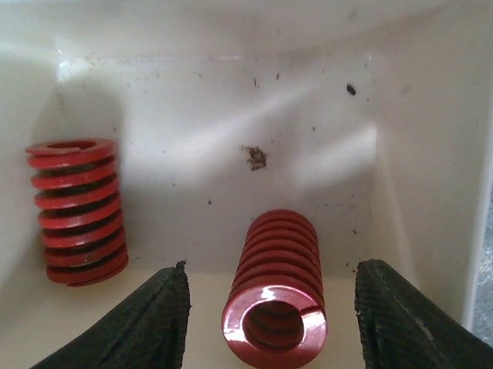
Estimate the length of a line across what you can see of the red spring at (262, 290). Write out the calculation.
Actual size ≈ 2.6 cm
Edge pixels: (230, 290), (322, 290)
Apparent size = 322 - 230 = 92 px
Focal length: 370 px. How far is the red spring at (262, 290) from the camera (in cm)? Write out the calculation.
Distance = focal length * actual size / apparent size = 370 * 2.6 / 92 = 10.5 cm
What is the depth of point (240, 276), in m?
0.109
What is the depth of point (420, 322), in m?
0.061
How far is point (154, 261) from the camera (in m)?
0.157
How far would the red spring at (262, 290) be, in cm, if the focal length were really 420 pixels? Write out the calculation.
Distance = focal length * actual size / apparent size = 420 * 2.6 / 92 = 11.9 cm
